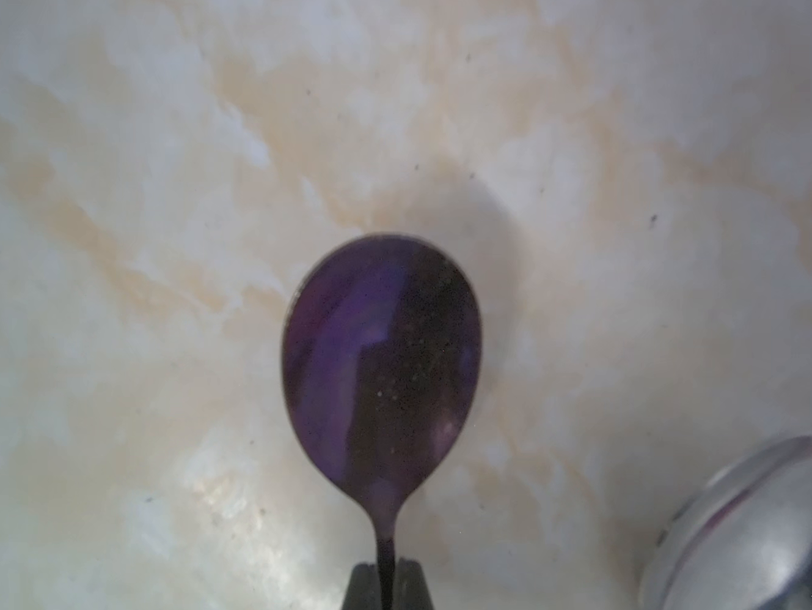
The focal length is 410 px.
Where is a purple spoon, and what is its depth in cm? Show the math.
Position in the image: (381, 342)
Endpoints: (286, 406), (443, 458)
Span in the image = sqrt((443 - 286)^2 + (458 - 406)^2) = 165 px
True span: about 3.6 cm
Depth = focal length * true span / span in the image = 410 * 3.6 / 165 = 8.9 cm
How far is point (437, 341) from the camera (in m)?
0.088
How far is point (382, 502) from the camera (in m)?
0.090
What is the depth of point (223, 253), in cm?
9.7
